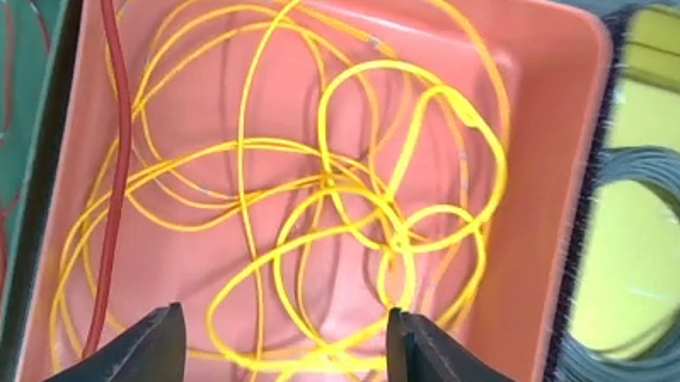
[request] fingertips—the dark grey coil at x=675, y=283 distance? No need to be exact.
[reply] About 260 mm
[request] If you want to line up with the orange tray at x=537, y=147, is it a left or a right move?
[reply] Right
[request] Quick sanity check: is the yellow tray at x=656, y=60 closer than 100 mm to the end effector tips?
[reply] No
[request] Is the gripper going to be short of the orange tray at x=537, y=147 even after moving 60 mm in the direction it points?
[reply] Yes
